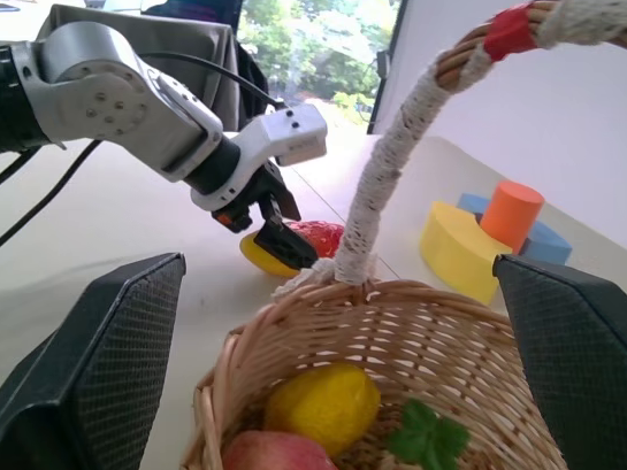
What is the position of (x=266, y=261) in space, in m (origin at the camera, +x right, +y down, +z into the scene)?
(-0.039, 0.022, 0.380)

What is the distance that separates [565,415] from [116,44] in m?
0.269

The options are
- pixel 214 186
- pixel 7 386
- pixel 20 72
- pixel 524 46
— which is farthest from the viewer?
pixel 214 186

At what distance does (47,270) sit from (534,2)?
36.0 cm

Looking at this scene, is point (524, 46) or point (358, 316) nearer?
point (524, 46)

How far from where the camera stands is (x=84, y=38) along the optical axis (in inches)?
9.53

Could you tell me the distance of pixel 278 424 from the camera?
0.761 feet

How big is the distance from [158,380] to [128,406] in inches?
0.56

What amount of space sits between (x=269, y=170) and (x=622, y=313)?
291 millimetres

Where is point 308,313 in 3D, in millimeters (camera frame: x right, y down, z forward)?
(-2, 41, 238)

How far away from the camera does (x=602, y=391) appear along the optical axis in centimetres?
6.7

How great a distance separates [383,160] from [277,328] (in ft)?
0.315

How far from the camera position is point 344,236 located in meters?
0.230

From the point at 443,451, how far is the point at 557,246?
313 millimetres

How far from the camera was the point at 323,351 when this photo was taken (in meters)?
0.263

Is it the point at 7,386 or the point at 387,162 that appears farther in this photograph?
the point at 387,162

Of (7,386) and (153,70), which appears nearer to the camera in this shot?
(7,386)

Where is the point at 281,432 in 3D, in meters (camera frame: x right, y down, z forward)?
(-0.016, 0.101, 0.230)

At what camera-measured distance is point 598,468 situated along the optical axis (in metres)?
0.068

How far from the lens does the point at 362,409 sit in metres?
0.242

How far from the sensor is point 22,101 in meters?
0.236

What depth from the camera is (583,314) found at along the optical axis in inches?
2.81

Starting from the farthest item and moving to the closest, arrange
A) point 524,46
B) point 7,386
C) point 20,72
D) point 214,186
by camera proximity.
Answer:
point 214,186 > point 20,72 > point 524,46 > point 7,386
